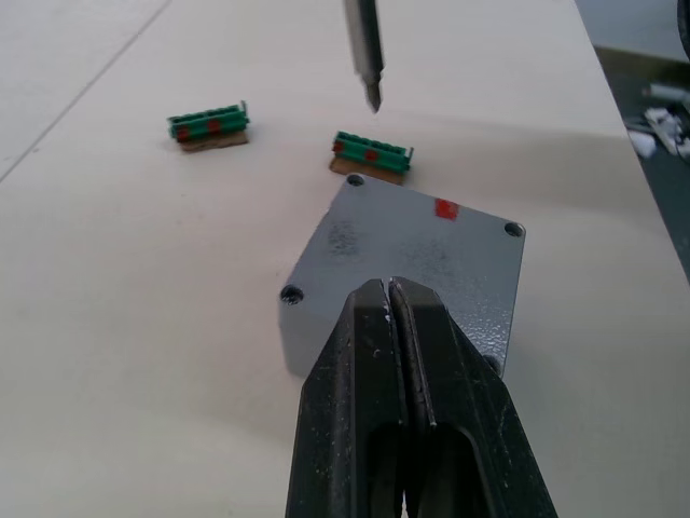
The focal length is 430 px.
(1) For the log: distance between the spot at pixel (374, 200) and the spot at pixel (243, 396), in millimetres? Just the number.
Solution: 88
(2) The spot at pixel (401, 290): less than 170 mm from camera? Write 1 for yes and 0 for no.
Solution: 1
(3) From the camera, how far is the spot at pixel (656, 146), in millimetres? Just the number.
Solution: 1260
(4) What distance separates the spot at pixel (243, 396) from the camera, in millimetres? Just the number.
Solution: 156
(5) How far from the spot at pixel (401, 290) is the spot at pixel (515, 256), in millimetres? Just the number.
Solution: 83
